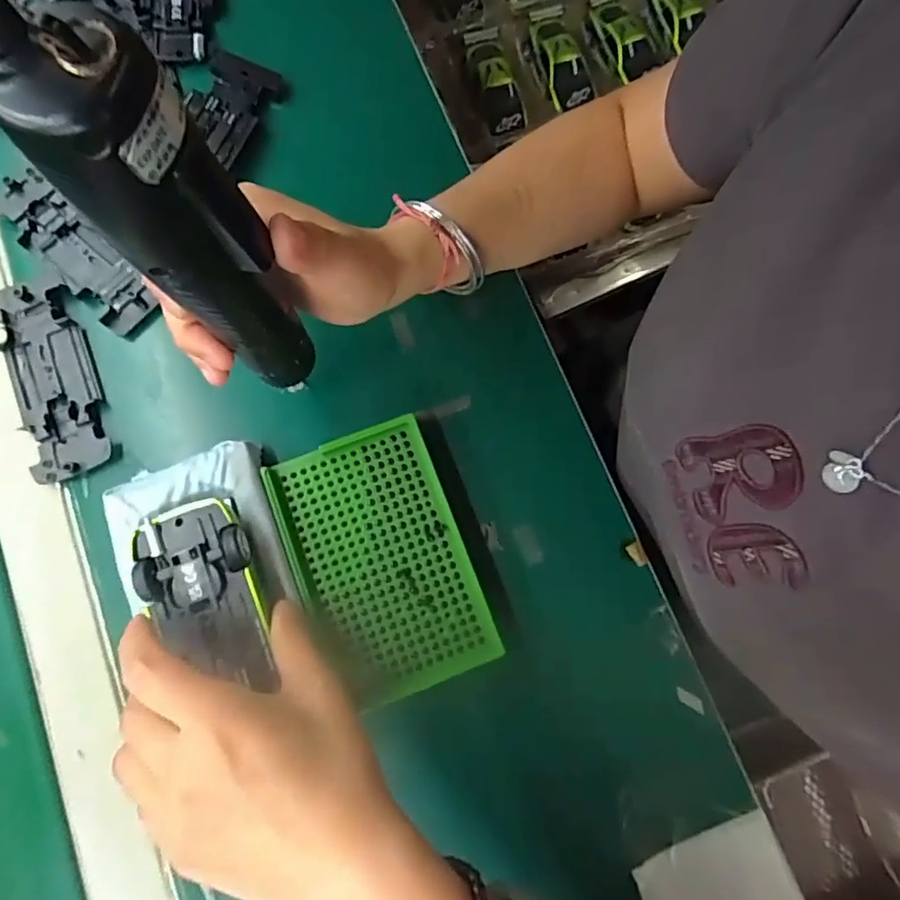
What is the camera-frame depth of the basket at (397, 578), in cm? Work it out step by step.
Opposite edges: (330, 442), (428, 690)
Physical size across the view ≈ 14.8 cm
Size in the image = √((428 − 330)² + (690 − 442)²) = 267 px
Focal length ≈ 590 px
Depth = focal length × physical size ÷ size in the image = 590 × 14.8 ÷ 267 = 32.7 cm
